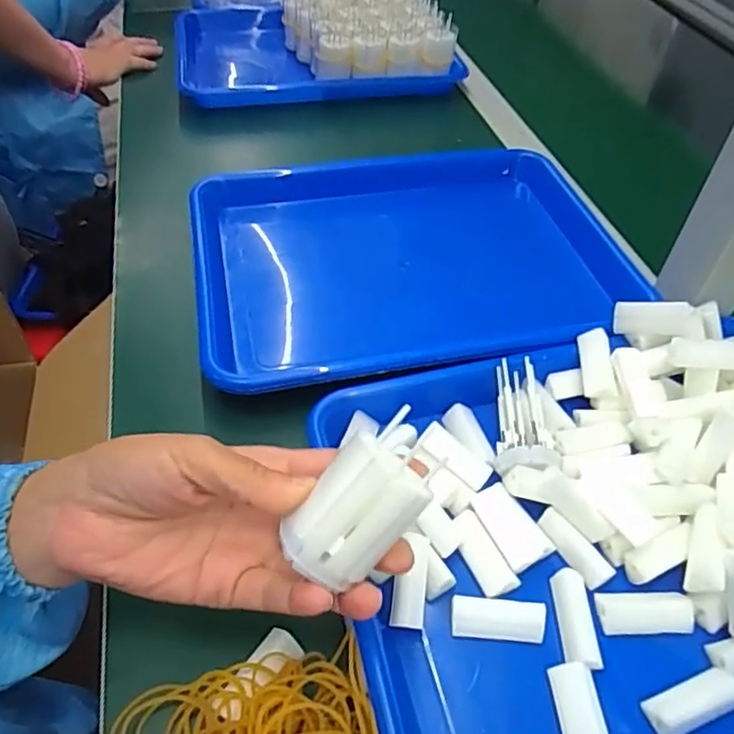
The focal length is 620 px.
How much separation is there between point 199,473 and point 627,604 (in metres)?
0.23

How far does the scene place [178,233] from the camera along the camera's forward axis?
73.8 cm

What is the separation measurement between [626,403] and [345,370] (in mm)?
181

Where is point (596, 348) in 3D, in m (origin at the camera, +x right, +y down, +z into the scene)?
(0.151, -0.012, 0.406)

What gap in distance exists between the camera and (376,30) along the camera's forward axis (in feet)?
2.28

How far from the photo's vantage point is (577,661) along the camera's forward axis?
0.29 metres

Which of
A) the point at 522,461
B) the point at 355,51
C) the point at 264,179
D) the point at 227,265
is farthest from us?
the point at 355,51

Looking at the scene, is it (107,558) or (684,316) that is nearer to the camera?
(107,558)

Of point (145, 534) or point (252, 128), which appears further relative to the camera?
point (252, 128)

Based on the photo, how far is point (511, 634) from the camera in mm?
311

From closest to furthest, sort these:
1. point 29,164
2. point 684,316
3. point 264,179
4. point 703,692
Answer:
point 703,692
point 684,316
point 264,179
point 29,164

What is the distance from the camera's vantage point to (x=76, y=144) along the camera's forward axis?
38.63 inches

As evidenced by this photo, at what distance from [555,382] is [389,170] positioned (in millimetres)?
263

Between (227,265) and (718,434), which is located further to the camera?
(227,265)

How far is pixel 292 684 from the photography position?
0.28 m

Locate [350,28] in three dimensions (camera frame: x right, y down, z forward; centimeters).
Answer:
(-1.9, -39.0, 71.2)

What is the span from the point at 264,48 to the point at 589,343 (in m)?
0.67

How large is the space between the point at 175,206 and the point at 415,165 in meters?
0.31

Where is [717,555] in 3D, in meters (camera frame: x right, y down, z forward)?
(0.174, 0.094, 0.307)

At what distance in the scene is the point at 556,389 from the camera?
0.41 m

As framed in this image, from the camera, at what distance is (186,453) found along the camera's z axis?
0.26 meters

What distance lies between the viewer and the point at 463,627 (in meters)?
0.31

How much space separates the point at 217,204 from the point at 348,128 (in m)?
0.23
